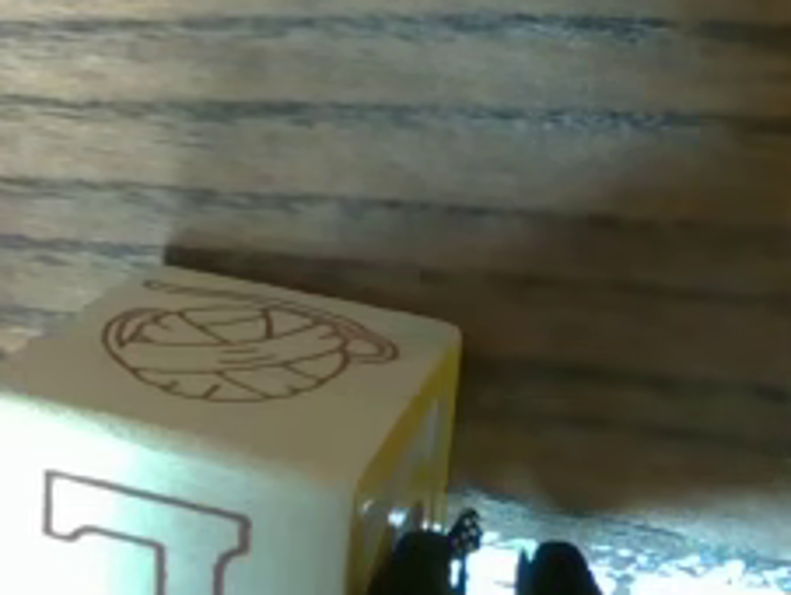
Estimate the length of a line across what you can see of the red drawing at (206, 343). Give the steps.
Physical size ≈ 2.1 cm
Endpoints: (107, 330), (360, 363)
Size in the image = √((360 - 107)² + (363 - 330)²) = 255 px
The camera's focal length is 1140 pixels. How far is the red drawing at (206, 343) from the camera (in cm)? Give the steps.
Depth = focal length × physical size / size in the image = 1140 × 2.1 / 255 = 9.4 cm
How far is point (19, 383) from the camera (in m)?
0.084
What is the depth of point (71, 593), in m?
0.085
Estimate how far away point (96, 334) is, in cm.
9.3
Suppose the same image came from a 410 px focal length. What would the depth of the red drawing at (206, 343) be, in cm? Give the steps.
Depth = focal length × physical size / size in the image = 410 × 2.1 / 255 = 3.4 cm
